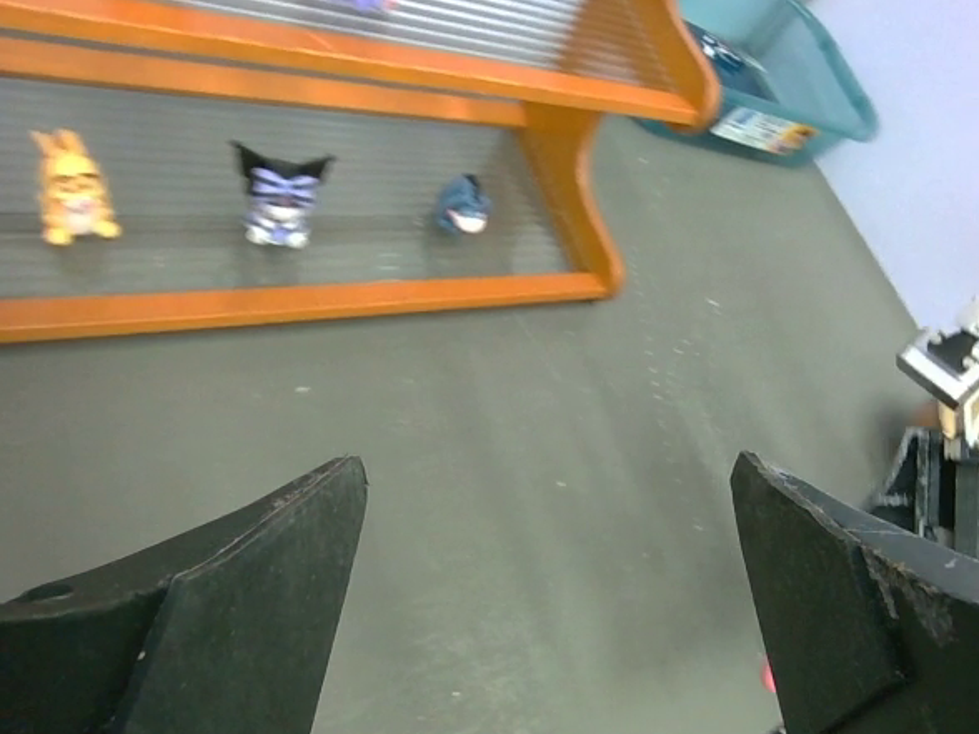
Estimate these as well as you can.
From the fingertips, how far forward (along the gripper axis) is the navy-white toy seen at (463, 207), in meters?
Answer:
0.281
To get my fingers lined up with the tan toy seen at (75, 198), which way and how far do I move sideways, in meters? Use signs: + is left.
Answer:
0.225
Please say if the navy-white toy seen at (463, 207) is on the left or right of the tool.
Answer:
left
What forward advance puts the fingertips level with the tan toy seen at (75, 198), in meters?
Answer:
0.182
